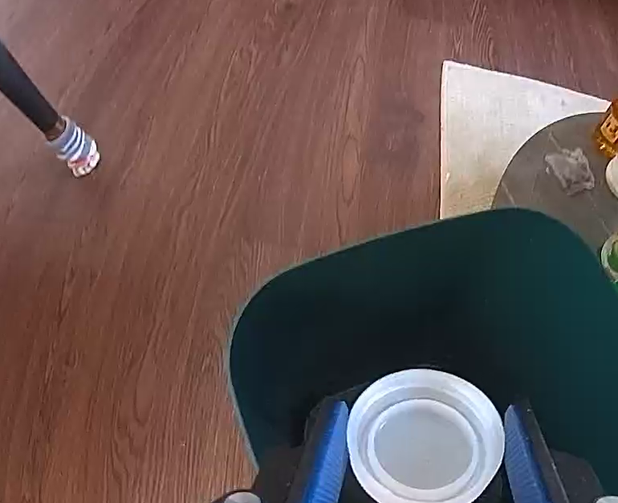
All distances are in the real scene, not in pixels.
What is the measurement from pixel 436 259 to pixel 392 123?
1.367ft

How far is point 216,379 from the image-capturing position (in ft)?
1.680

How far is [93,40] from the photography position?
0.782 meters

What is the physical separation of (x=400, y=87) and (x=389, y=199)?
20.7cm

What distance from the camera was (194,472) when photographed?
467mm

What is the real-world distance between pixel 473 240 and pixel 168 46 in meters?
0.676

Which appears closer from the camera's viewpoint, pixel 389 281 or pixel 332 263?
pixel 332 263

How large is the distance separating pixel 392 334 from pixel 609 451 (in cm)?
20.6

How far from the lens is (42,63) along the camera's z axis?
30.01 inches

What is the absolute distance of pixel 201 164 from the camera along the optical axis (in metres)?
0.643

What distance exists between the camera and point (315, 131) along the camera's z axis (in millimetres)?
667

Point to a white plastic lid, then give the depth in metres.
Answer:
[425, 453], 0.113 metres

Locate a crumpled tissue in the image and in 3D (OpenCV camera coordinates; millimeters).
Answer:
(571, 169), at (278, -94, 475)

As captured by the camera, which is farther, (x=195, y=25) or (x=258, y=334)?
(x=195, y=25)

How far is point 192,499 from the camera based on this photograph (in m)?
0.454

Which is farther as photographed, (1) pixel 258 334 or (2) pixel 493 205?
(2) pixel 493 205

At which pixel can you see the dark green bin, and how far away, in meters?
(462, 317), 0.396 meters

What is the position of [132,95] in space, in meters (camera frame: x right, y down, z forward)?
(-0.284, -0.240, 0.709)

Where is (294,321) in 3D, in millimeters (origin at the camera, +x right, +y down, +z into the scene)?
(-9, 42, 300)

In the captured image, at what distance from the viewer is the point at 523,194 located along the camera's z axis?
0.459 metres
